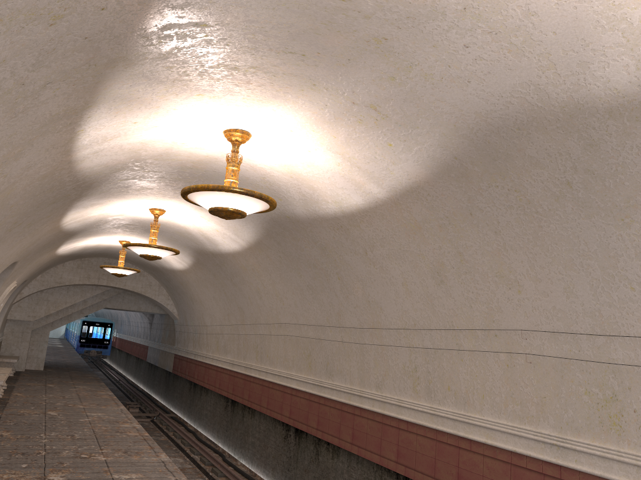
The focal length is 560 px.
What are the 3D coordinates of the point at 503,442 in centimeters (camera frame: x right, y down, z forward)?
(188, 208, 569)

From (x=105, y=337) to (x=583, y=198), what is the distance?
3719 cm

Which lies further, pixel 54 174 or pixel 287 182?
pixel 287 182

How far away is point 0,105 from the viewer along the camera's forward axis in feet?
10.9

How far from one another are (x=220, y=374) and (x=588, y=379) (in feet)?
37.3

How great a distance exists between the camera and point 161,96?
4740 mm

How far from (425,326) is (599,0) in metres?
4.50

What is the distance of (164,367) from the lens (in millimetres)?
21405

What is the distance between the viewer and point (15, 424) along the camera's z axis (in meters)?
9.66

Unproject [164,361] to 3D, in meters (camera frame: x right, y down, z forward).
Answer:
(-6.10, 4.75, 21.68)

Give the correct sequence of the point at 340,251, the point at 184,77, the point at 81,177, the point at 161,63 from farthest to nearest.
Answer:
the point at 340,251 → the point at 81,177 → the point at 184,77 → the point at 161,63

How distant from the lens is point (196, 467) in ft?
40.6

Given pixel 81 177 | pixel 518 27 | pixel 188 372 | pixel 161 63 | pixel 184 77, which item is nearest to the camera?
pixel 518 27

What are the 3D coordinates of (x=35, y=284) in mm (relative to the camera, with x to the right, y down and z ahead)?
(-9099, 1431, 17753)

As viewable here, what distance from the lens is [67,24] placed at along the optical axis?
2.91 meters

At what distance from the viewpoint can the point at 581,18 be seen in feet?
10.6

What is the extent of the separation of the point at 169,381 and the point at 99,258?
5.41m

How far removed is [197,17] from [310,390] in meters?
7.57

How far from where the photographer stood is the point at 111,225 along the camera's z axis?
1193cm

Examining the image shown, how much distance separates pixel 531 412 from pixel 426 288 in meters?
1.83

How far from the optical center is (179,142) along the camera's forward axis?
627 cm

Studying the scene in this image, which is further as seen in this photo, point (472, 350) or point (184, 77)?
point (472, 350)

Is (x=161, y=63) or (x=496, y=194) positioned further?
(x=496, y=194)
